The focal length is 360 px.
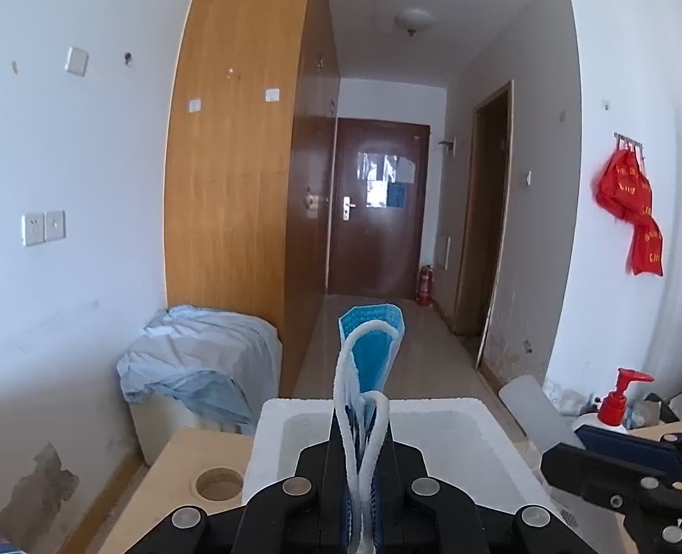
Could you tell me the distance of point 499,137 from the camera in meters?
2.49

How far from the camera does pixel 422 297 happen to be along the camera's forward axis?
3.90 meters

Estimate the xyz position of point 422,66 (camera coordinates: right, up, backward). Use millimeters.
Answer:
(774, 2155, -3094)

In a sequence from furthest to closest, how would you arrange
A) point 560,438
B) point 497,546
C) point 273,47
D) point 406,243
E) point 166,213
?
point 406,243 > point 166,213 > point 273,47 > point 560,438 > point 497,546

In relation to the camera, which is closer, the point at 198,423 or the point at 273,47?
the point at 198,423

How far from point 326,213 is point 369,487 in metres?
3.50

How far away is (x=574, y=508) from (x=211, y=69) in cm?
177.5

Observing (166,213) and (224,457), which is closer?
(224,457)

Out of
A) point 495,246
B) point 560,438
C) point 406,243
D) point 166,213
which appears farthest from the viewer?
point 406,243

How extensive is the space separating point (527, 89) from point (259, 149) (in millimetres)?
1602

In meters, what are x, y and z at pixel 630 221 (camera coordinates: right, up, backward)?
(1.337, 0.316, -1.255)

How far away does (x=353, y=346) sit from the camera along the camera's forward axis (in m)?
0.10

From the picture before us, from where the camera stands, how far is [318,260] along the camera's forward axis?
9.681 feet

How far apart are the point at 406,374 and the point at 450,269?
139.8 centimetres

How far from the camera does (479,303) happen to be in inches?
113.34

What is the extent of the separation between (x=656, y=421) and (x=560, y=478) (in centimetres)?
208.1

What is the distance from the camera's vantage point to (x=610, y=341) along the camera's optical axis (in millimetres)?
1431

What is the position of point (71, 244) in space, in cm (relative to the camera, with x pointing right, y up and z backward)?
(-84.9, 13.4, -89.0)

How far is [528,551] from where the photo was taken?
1.84 inches

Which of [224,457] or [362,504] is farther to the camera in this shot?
[224,457]

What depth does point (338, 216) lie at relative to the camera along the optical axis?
3.96 meters

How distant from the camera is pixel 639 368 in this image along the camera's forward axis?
1456mm

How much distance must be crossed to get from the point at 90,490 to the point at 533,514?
54.77 inches
